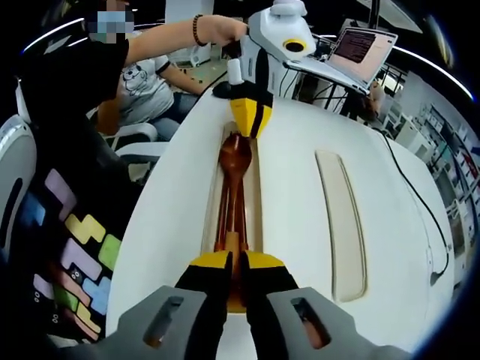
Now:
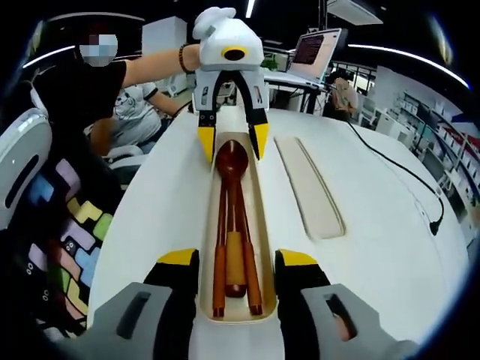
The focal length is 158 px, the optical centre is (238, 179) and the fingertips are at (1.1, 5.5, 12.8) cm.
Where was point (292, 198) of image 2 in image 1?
[327, 238]
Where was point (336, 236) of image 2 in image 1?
[356, 298]
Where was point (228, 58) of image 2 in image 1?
[288, 49]
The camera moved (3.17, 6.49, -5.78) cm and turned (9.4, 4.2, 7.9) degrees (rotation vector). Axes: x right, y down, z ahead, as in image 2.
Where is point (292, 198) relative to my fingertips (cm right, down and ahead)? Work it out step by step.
In image 1: (327, 238)
Lens distortion: too large to triangulate
Depth by eye ≈ 19.5 cm
Right of the camera ≈ 7.1 cm
Down from the camera ≈ 2.4 cm
Offset = (right, down, depth) - fingertips = (7.1, 2.4, 19.5) - (1.1, 5.5, 12.8) = (6.0, -3.1, 6.7) cm
Is that point where the fingertips would close? no
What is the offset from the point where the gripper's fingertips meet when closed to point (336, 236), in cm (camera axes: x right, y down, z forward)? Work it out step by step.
In image 1: (356, 298)
Lens distortion: too large to triangulate
Depth by eye ≈ 15.0 cm
Right of the camera ≈ 11.5 cm
Down from the camera ≈ 6.6 cm
Offset = (right, down, depth) - fingertips = (11.5, 6.6, 15.0) - (1.1, 5.5, 12.8) = (10.4, 1.1, 2.2) cm
Is that point where the fingertips would close? no
